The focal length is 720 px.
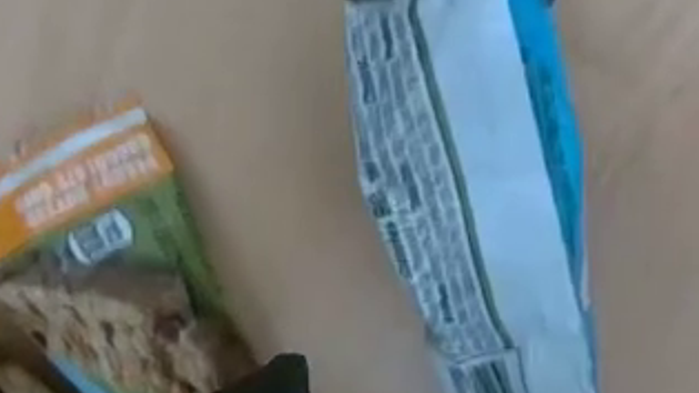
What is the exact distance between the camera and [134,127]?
14.8 centimetres

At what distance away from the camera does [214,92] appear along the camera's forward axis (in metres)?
0.147

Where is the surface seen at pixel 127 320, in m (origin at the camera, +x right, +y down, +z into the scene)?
(-0.039, 0.023, 0.136)

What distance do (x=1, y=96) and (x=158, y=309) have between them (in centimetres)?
5.2

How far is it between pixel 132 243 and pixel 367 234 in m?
0.045

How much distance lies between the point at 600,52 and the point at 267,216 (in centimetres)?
7.4

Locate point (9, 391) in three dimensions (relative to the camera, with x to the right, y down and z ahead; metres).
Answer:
(-0.064, 0.038, 0.145)

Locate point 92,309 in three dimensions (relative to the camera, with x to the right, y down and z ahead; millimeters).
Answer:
(-45, 21, 137)

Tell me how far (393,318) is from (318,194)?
0.102 feet

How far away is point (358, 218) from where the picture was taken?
15.0cm

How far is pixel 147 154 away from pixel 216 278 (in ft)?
0.089

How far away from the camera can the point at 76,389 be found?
0.155m

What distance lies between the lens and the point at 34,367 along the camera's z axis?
6.24 inches

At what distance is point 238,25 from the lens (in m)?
0.143

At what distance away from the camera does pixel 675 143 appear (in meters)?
0.138

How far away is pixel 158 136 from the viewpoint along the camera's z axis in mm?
150

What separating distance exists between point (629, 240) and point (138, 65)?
0.103m

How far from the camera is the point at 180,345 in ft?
0.447
